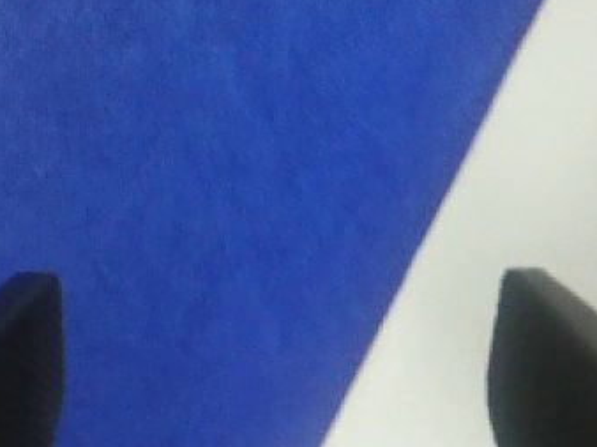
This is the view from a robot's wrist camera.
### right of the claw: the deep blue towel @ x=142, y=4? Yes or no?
no

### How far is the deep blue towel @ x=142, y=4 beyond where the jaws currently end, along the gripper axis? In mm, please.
The deep blue towel @ x=142, y=4: 214 millimeters.

